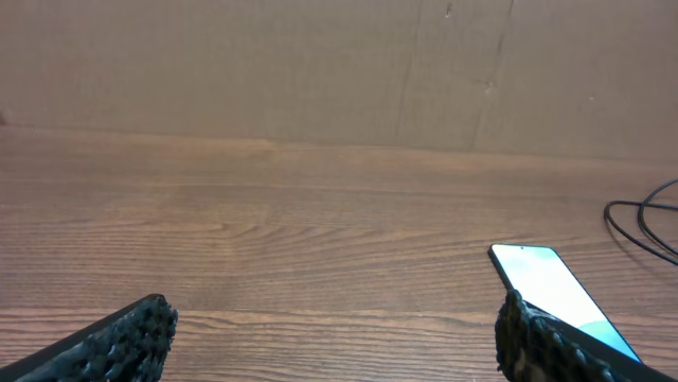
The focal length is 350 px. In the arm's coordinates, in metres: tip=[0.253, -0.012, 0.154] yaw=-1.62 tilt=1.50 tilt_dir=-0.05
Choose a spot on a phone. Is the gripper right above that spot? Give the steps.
Phone: at (546, 280)
Spot straight below the gripper: below the image
Offset right in the image ≈ 0.226 m
Offset up in the image ≈ 0.190 m
Image right, in the arm's axes = (cos(yaw), sin(yaw)) = (cos(-1.62), sin(-1.62)) = (-0.049, -0.999)
Image up, in the arm's axes = (-sin(yaw), cos(yaw)) = (0.999, -0.049)
Move = offset right · image right + offset up · image up = 0.226 · (-0.049, -0.999) + 0.190 · (0.999, -0.049) = (0.179, -0.235) m
Target = tip + move = (0.253, -0.012) + (0.179, -0.235) = (0.432, -0.247) m
Length of the move = √(0.179² + (-0.235)²) = 0.295 m
Lined up (within 0.02 m)? 0.295 ≥ 0.02, so no
